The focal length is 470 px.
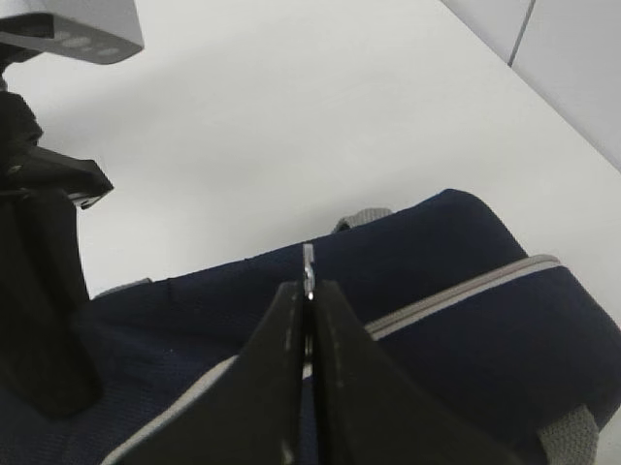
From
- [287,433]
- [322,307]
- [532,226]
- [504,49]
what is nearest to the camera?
[287,433]

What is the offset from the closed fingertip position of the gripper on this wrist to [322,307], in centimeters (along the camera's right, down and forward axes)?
(0.3, -0.6, -2.0)

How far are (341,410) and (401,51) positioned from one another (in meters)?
0.54

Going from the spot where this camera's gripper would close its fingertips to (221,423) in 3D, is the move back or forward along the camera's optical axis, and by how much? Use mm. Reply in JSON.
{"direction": "back", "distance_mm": 57}

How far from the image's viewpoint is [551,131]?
1.534ft

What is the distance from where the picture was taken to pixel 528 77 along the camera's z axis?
0.51 m

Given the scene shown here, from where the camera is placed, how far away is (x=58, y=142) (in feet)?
1.70

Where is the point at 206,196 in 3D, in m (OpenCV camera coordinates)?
(-0.104, -0.018, 0.464)

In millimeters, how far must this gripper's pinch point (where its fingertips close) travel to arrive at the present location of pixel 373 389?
49

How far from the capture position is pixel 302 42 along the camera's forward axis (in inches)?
22.59

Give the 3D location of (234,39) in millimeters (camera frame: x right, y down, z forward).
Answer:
(-96, -216, 589)

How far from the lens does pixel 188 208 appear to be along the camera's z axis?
45.8 centimetres

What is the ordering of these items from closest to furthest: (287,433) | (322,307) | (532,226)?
1. (287,433)
2. (322,307)
3. (532,226)

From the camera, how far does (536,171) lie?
0.44 meters

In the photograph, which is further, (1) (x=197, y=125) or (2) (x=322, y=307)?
(1) (x=197, y=125)

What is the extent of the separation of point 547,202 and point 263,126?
286mm

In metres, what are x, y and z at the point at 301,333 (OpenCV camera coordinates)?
(-0.002, 0.023, 0.094)

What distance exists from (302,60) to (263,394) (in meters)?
0.53

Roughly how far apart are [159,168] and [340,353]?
44.2 cm

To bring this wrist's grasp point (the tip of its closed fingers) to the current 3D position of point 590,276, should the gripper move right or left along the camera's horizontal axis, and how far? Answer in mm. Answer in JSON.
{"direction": "right", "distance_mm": 224}

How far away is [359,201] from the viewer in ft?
1.46

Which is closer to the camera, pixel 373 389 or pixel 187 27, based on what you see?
pixel 373 389

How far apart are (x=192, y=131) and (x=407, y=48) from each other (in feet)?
0.86

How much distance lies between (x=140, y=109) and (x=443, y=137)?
0.33m

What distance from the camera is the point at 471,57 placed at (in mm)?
532

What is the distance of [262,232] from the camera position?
0.44 metres

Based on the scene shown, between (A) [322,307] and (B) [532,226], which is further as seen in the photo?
(B) [532,226]
